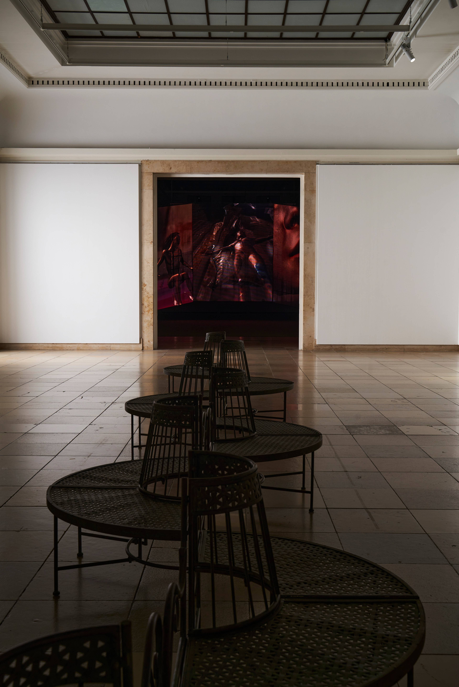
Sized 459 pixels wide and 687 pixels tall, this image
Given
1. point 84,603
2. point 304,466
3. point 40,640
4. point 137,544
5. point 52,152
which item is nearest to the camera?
point 40,640

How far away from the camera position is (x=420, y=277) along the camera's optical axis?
1410 cm

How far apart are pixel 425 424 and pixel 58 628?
4987 millimetres

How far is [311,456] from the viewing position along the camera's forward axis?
5.00 m

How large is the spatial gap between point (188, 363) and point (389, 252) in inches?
388

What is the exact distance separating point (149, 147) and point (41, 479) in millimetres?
10675

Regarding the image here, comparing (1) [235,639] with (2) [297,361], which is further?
(2) [297,361]

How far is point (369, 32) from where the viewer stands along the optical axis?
11680 mm

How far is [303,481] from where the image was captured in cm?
448

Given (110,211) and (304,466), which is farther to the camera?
(110,211)

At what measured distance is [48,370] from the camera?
11.0m

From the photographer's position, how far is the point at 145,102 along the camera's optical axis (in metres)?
13.6

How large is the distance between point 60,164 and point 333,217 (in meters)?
6.23

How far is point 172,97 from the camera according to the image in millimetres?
13547

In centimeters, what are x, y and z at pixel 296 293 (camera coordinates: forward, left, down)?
(1930, -208, -155)

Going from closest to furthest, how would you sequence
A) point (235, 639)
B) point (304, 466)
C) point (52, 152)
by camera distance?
point (235, 639) < point (304, 466) < point (52, 152)

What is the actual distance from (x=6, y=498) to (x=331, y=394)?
5197 millimetres

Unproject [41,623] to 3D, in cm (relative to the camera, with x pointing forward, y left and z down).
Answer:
(270, 81, 121)

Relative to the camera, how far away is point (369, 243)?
1409 centimetres

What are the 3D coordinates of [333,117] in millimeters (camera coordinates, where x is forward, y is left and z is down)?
(13812, -2296, -5016)

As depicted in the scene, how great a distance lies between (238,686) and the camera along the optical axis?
64.6 inches

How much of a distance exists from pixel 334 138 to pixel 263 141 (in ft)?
5.23
